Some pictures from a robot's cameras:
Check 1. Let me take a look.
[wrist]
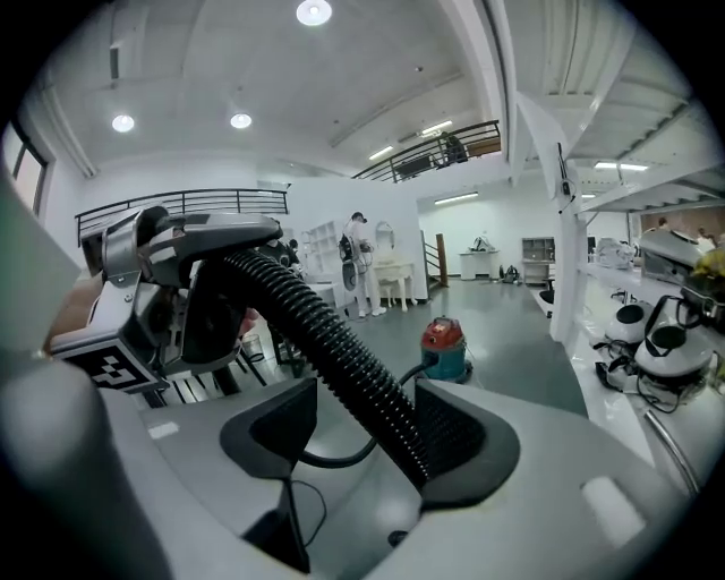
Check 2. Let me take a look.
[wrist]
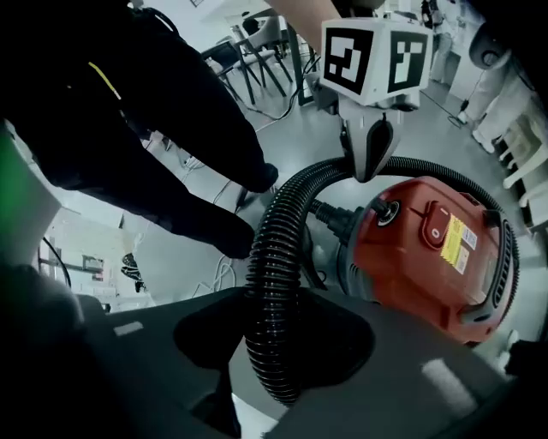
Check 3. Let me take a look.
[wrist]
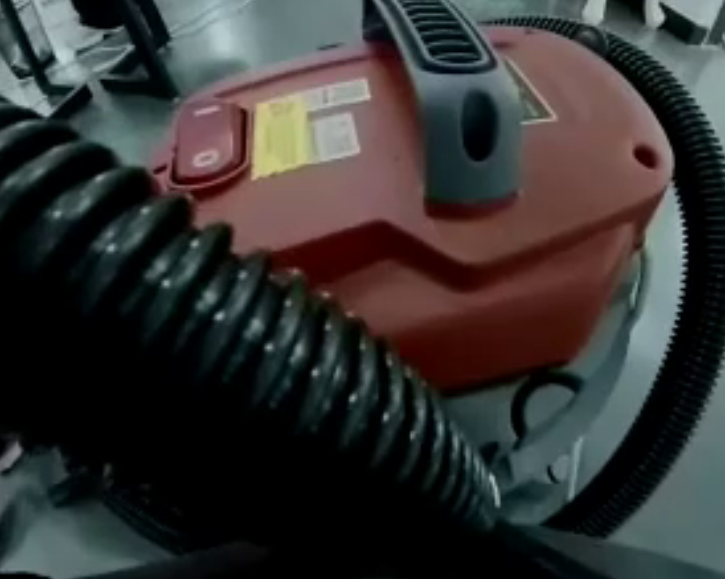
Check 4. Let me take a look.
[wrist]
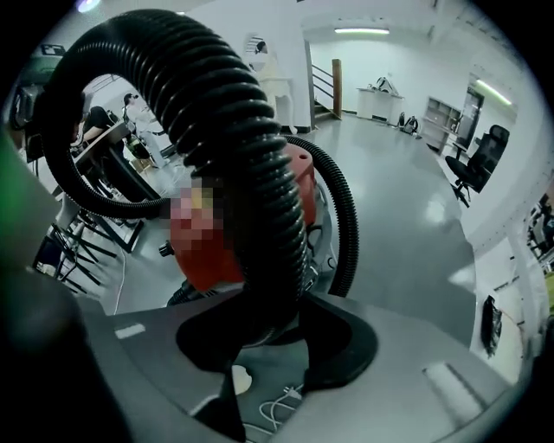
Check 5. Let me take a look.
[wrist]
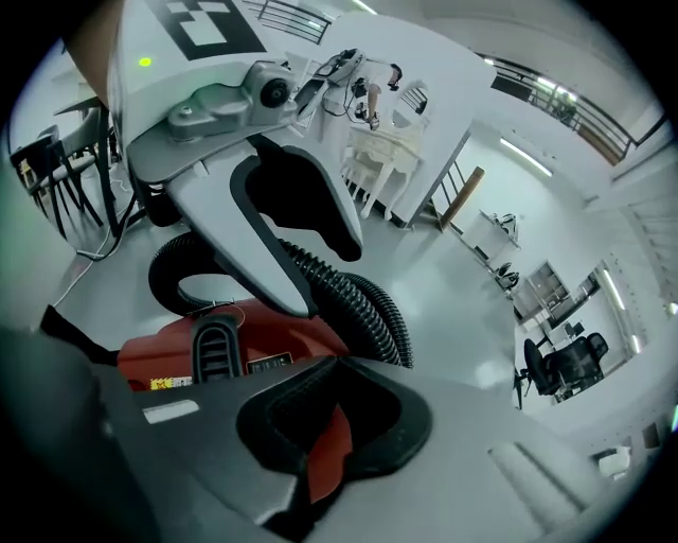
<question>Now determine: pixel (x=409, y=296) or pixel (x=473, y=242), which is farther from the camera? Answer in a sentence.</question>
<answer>It's pixel (x=473, y=242).</answer>
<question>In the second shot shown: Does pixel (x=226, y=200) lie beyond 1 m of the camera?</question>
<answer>no</answer>
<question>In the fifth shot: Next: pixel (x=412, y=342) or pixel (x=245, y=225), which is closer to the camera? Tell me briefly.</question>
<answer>Looks like pixel (x=245, y=225).</answer>
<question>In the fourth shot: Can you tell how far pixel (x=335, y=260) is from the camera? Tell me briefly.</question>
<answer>Around 0.47 m.</answer>
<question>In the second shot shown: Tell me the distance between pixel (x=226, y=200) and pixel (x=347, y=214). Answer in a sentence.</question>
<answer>That's roughly 0.72 m.</answer>
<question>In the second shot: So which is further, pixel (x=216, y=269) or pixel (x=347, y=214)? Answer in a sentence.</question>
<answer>I think pixel (x=216, y=269).</answer>
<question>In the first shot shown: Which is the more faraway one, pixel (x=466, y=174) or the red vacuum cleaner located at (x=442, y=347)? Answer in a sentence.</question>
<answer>Pixel (x=466, y=174) sits farther back.</answer>
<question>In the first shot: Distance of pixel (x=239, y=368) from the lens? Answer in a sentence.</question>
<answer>That's 1.59 m.</answer>
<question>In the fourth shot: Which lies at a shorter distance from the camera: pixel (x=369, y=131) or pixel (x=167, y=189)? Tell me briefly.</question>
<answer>Pixel (x=167, y=189), by the look of it.</answer>
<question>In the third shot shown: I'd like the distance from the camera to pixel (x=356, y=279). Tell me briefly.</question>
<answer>0.14 m from the camera.</answer>
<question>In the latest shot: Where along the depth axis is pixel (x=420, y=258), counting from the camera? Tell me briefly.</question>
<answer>Estimated at 1.44 m.</answer>
